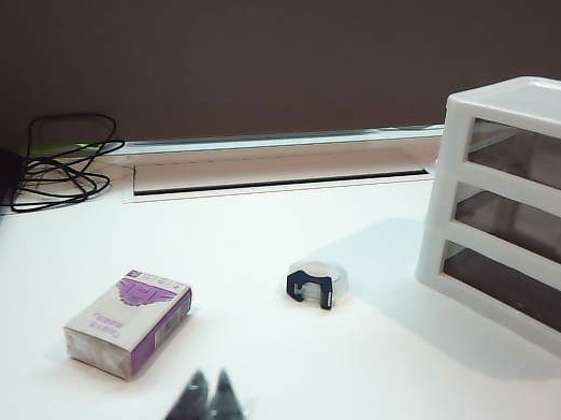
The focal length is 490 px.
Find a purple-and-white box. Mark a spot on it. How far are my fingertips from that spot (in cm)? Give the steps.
Where the fingertips would meet: pixel (211, 393), depth ~ 9.5 cm
Purple-and-white box: pixel (123, 328), depth ~ 32.2 cm
Forward = object depth - fingertip depth = 32.2 - 9.5 = 22.7 cm
Right of the fingertips ~ -8.1 cm
Down from the fingertips ~ 4.8 cm
Distance = sqrt(forward**2 + right**2 + down**2) = sqrt(22.7**2 + (-8.1)**2 + 4.8**2) = 24.6 cm
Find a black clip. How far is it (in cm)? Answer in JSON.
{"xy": [299, 277], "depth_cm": 39.5}
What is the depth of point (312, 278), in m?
0.393
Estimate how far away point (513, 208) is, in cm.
35.0
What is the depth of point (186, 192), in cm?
57.8
